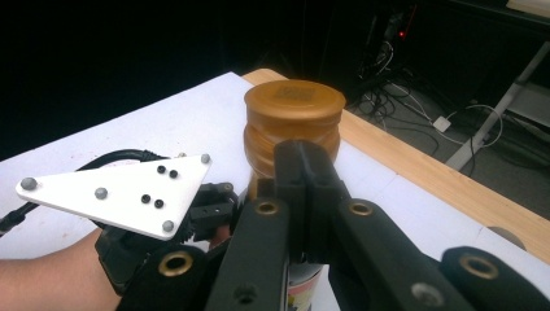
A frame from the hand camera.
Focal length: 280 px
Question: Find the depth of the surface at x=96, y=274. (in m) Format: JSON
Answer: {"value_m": 0.178}

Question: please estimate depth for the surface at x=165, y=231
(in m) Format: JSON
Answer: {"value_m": 0.142}

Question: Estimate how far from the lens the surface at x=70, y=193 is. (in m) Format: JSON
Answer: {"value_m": 0.127}

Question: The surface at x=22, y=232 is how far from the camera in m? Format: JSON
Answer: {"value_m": 0.323}

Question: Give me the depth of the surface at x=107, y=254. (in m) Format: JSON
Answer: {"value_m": 0.143}

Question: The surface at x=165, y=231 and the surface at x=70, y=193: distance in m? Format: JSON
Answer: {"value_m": 0.045}

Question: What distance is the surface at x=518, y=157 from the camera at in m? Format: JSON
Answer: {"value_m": 1.441}

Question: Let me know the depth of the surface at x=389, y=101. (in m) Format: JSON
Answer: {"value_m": 1.801}

